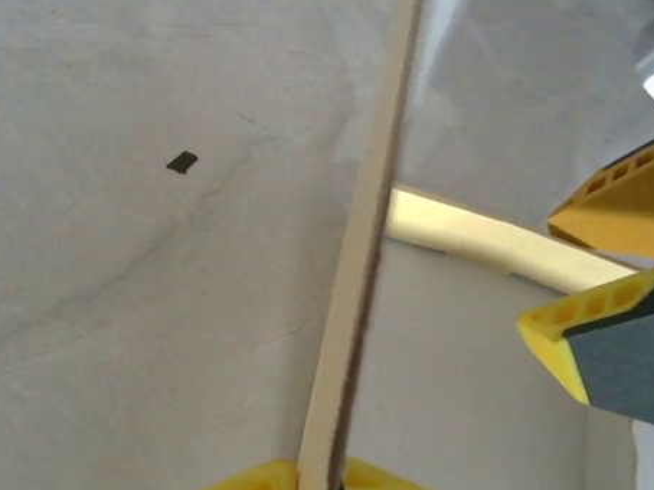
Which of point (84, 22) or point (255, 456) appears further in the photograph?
point (84, 22)

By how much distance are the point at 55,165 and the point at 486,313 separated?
237 mm

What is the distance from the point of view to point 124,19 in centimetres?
29.2

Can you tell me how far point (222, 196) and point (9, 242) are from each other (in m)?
0.099

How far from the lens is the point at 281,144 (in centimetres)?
30.7

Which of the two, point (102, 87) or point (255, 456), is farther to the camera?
point (102, 87)

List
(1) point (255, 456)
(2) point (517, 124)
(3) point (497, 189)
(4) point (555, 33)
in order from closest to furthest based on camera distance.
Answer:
1. (1) point (255, 456)
2. (3) point (497, 189)
3. (2) point (517, 124)
4. (4) point (555, 33)

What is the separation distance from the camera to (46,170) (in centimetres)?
25.2

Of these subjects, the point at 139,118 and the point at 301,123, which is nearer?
the point at 139,118

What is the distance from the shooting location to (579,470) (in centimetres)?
31.1

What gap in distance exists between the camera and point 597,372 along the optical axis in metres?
0.203

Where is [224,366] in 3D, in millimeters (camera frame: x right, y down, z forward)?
(-48, 56, 257)

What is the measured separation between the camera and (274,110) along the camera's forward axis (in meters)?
0.312

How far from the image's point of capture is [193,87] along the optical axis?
296 mm

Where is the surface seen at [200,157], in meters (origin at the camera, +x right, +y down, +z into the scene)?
(-0.064, -0.044, 0.285)

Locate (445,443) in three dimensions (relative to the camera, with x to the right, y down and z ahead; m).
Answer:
(0.060, 0.101, 0.287)

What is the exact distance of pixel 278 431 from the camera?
10.14 inches

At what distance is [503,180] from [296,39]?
155 mm

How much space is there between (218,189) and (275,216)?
0.106ft

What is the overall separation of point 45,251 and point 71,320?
0.033m

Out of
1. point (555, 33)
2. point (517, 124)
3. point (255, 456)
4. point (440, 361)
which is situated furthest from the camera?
point (555, 33)

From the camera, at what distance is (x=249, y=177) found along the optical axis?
0.293 m

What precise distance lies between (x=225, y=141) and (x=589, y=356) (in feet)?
0.640
